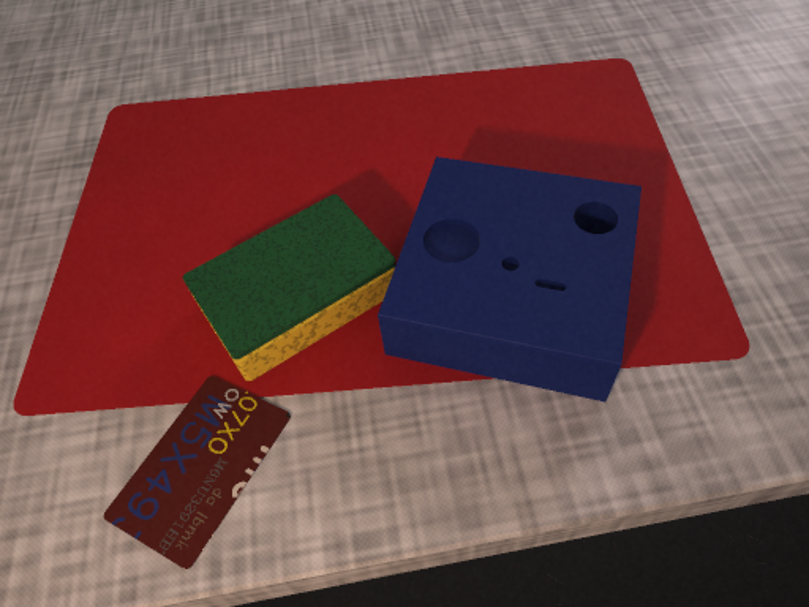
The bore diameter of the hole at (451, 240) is 0.030 metres.
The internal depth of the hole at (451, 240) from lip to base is 0.005 metres.
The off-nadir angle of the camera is 35°.
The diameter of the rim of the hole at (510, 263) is 0.009 metres.
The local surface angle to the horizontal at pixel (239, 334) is 0°.
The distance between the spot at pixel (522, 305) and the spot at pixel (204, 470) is 0.176 metres.
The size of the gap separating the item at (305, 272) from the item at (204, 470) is 0.005 metres.
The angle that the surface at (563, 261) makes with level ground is 0°.
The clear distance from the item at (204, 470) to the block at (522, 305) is 0.059 metres.
